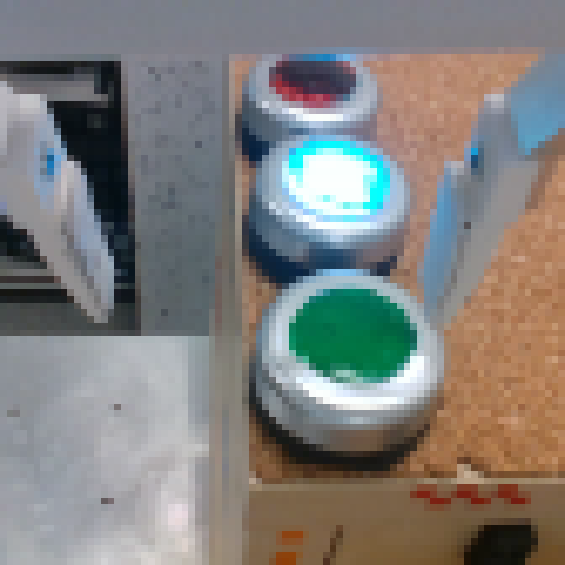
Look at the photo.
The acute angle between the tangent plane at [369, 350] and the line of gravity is 88 deg.
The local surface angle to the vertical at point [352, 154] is 85 deg.
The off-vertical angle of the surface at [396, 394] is 63 deg.
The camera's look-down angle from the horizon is 48 deg.
